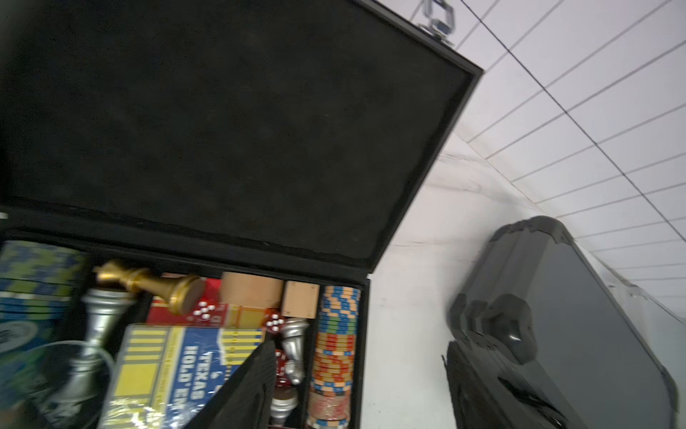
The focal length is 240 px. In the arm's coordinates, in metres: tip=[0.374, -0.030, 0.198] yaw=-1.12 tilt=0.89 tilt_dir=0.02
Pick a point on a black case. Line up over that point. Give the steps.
Black case: at (218, 136)
Going straight down, the gripper lands at: (275, 319)
Offset right in the image ≈ -0.066 m
Offset up in the image ≈ 0.130 m
Image right, in the arm's axes = (cos(yaw), sin(yaw)) = (cos(-1.12), sin(-1.12)) = (0.436, -0.900)
Image up, in the arm's axes = (-sin(yaw), cos(yaw)) = (0.900, 0.436)
Move = offset right · image right + offset up · image up = -0.066 · (0.436, -0.900) + 0.130 · (0.900, 0.436) = (0.088, 0.116) m
Goal = tip + move = (0.374, -0.030) + (0.088, 0.116) = (0.462, 0.086) m
Distance to move = √(0.088² + 0.116²) = 0.146 m
Already lined up (within 0.02 m)? 0.146 ≥ 0.02, so no
